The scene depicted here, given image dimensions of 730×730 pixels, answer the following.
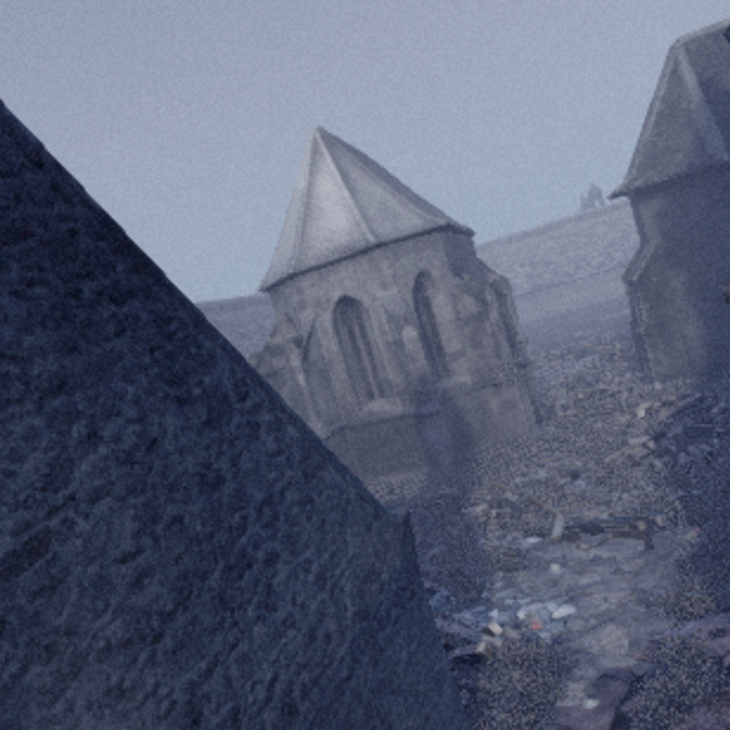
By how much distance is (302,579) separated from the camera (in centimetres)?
628

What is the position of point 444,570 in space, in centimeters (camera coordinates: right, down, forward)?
(153, 424, 1582)

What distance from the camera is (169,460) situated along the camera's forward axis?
4.93 m

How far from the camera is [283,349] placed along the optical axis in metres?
26.7

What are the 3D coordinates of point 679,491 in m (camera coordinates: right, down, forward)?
(6.48, 2.71, 16.94)

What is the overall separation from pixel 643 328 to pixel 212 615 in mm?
26408

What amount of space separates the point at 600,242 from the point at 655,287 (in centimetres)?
5254

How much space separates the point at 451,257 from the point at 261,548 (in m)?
21.4

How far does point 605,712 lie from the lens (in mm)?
9668

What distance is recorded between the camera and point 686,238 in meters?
27.8

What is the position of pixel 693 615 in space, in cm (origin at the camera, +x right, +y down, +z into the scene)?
(470, 368, 1171)

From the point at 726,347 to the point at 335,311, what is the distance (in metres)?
13.6

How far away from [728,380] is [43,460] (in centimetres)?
2533

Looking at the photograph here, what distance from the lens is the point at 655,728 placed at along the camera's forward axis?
8.92m

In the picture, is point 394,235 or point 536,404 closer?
point 394,235

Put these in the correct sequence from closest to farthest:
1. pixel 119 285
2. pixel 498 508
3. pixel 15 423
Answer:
pixel 15 423, pixel 119 285, pixel 498 508

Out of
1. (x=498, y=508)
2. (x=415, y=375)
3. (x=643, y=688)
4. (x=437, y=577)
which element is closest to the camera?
(x=643, y=688)

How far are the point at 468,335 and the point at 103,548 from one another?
21.8m

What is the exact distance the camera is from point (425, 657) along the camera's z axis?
8.63 m

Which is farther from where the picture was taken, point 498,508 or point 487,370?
point 487,370

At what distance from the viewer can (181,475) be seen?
502 cm

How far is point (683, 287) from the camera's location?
93.0 feet

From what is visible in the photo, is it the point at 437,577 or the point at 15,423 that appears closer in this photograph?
the point at 15,423
